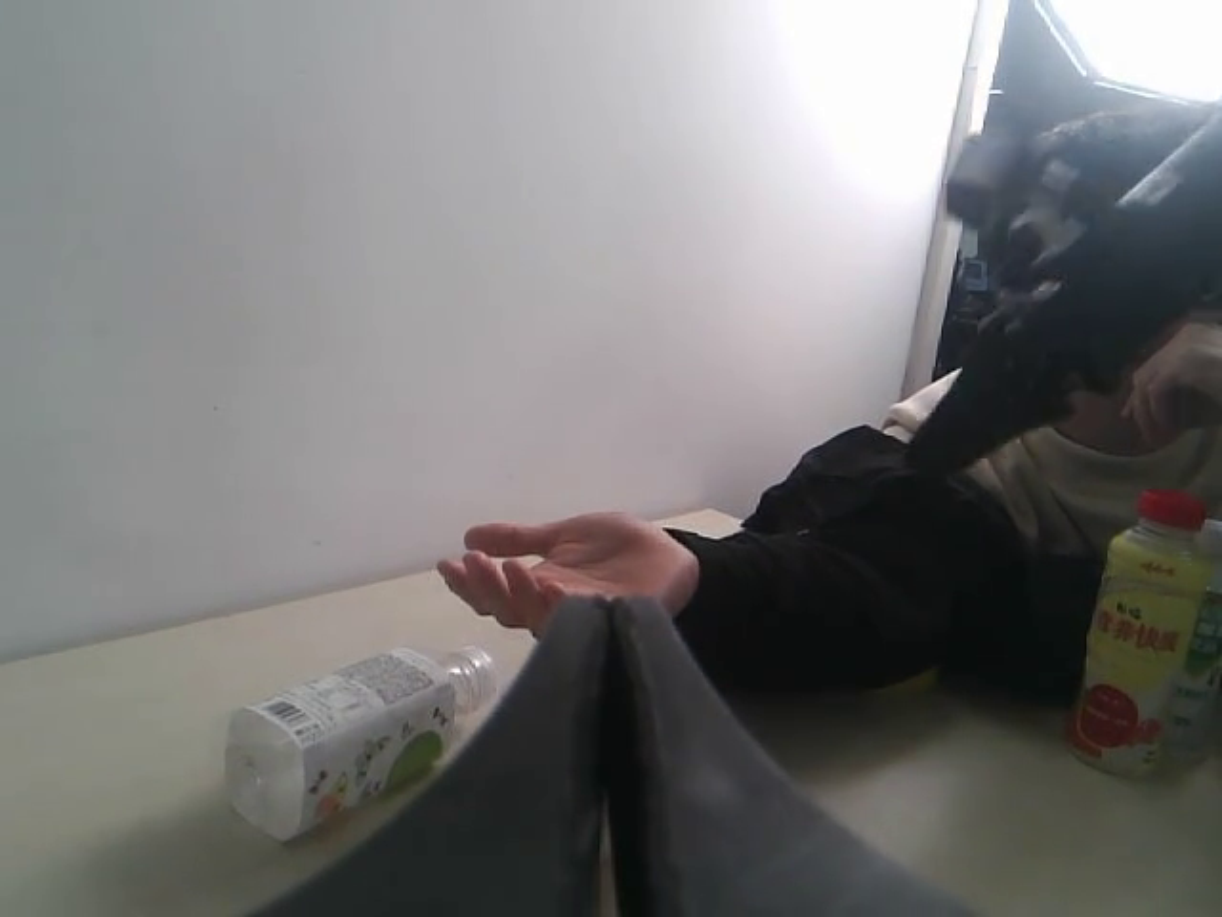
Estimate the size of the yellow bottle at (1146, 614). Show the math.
Actual size ≈ 19.9 cm
Opposite edges: (1108, 771), (1177, 491)
Size in pixels = √((1177 - 1108)² + (771 - 491)²) = 288 px
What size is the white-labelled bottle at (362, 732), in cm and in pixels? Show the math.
Actual size ≈ 17.1 cm
Opposite edges: (227, 790), (493, 678)
Size in pixels = √((493 - 227)² + (790 - 678)²) = 289 px
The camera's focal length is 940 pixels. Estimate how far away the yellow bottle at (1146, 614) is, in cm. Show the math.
Distance = focal length × actual size / size in pixels = 940 × 19.9 / 288 = 65.0 cm
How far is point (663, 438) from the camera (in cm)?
107.6
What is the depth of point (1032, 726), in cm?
70.9
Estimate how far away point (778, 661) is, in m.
0.59
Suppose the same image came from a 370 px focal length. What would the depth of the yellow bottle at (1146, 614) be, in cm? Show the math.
Distance = focal length × actual size / size in pixels = 370 × 19.9 / 288 = 25.6 cm
